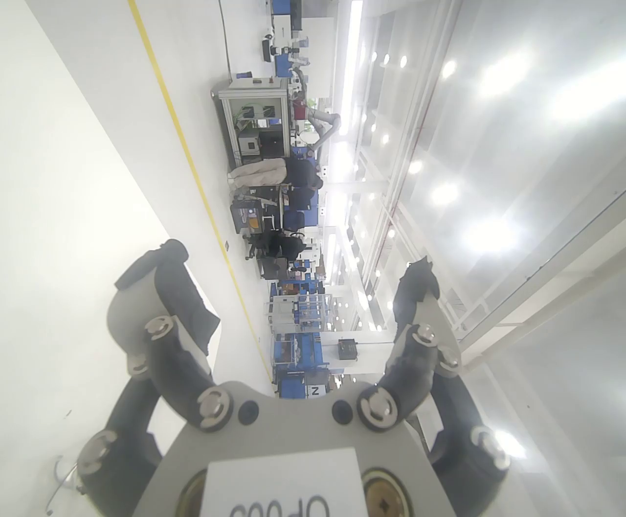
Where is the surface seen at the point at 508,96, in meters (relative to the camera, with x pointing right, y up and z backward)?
(2.941, 2.277, -3.093)

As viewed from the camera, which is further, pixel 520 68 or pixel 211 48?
pixel 520 68

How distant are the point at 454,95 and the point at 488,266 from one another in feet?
10.30

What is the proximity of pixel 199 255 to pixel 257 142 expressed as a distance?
1.60 m

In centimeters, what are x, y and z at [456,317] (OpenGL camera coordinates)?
(342.7, -132.8, -482.5)

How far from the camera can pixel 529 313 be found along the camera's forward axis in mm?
3444

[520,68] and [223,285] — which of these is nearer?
[223,285]

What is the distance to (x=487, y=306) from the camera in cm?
388.6

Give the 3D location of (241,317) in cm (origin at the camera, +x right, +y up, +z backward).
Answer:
(-89.7, -90.1, -326.5)

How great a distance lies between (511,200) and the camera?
319.5cm

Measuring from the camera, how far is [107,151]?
38.6 cm

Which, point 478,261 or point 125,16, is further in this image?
point 478,261

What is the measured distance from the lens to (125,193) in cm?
42.4

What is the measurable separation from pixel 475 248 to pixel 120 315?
16.357 ft

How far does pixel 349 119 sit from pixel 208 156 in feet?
18.51

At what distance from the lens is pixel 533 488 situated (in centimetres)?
344.7

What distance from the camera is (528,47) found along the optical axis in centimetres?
280.6

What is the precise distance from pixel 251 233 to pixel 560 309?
4.63 metres

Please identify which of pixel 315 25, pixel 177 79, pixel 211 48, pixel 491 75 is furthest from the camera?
pixel 315 25

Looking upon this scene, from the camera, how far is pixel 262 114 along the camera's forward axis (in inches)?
100.89

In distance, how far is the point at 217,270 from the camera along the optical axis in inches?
97.41

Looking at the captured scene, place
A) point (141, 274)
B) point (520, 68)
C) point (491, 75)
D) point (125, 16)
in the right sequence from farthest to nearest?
point (491, 75) > point (520, 68) > point (125, 16) > point (141, 274)

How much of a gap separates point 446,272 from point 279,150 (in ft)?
13.85
